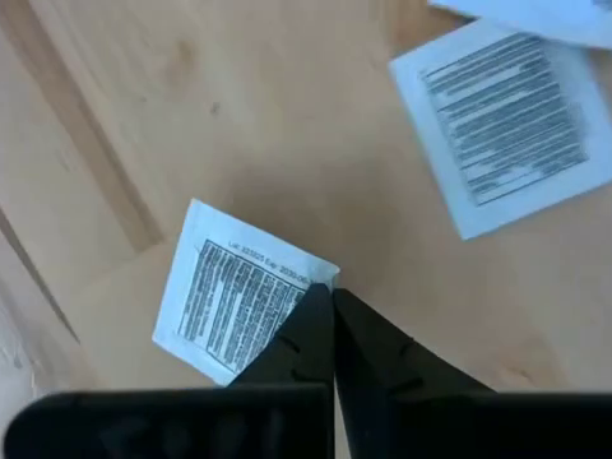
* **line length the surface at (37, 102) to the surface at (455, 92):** 5.0in
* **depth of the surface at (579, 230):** 4.8in
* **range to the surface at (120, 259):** 5.1in
